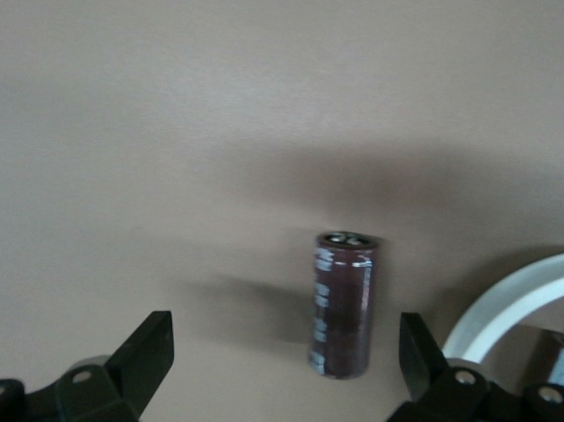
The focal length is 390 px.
To point the jaws dead-on at the white curved bracket at (560, 275), how much should they move horizontally and vertically in the end effector's frame?
A. 5 inches to the left / 1 inch up
B. 5 inches to the left / 1 inch down
C. 5 inches to the right / 1 inch up
D. 5 inches to the right / 1 inch down

C. 5 inches to the right / 1 inch up

Are my finger tips less than 4 inches off from the dark brown cylindrical electrolytic capacitor at (345, 253)?
A. No
B. Yes

B. Yes

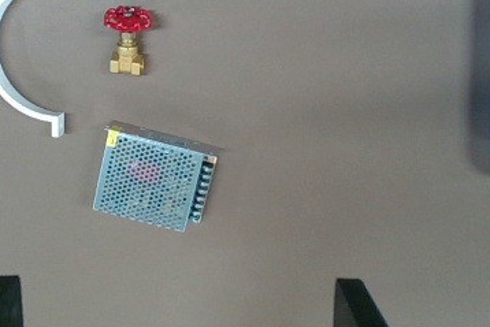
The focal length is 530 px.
To point the jaws dead-on at the red-handled brass valve at (129, 19), how much should they move horizontally and vertically in the end effector's frame?
A. 3 inches to the right / 5 inches up
B. 3 inches to the left / 5 inches down
C. 3 inches to the right / 5 inches down
D. 3 inches to the left / 5 inches up

D. 3 inches to the left / 5 inches up

